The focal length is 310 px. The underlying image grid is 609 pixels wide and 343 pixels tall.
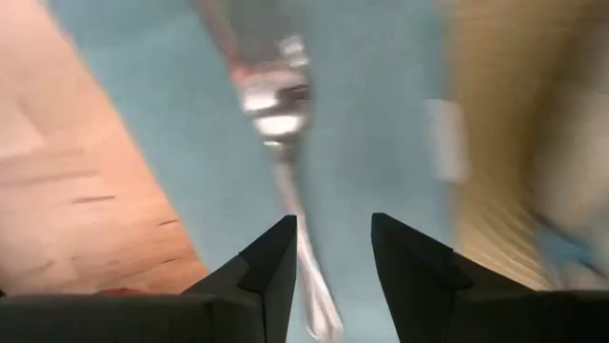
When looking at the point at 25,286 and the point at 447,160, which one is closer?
the point at 447,160

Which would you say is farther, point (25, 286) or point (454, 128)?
point (25, 286)

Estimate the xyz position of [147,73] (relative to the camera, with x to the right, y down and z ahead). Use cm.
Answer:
(-5.7, -3.6, 10.8)

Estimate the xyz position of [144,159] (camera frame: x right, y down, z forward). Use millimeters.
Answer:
(-74, -7, 139)

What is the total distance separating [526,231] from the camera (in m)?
0.135

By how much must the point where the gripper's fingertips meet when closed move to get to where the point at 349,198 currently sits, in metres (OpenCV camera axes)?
(0.008, -0.009, 0.023)

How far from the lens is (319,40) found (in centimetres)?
10.4

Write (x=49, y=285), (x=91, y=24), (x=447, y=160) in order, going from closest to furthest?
(x=91, y=24) < (x=447, y=160) < (x=49, y=285)

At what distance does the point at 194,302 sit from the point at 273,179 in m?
0.097

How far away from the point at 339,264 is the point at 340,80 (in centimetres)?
8.7

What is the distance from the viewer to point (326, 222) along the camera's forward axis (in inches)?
5.47

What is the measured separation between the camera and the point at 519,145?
119mm

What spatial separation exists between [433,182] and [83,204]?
168mm

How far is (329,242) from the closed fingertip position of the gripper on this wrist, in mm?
37

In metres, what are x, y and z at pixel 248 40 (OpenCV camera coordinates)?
(-0.020, -0.045, 0.104)

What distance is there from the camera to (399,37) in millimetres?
104

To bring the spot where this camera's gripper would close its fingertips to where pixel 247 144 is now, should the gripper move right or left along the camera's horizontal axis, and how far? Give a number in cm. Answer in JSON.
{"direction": "left", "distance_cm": 3.4}

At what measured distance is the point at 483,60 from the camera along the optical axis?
10.9 centimetres

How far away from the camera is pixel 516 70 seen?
10.9cm

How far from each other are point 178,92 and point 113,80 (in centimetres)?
2.3

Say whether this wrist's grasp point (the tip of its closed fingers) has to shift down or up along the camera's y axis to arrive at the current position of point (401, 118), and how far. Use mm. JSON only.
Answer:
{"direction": "up", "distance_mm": 40}

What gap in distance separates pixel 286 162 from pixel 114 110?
7.7cm

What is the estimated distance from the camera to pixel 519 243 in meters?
0.139

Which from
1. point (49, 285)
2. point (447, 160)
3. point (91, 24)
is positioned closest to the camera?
point (91, 24)

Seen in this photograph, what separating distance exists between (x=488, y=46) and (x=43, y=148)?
0.626 ft

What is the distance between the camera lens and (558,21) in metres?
0.101
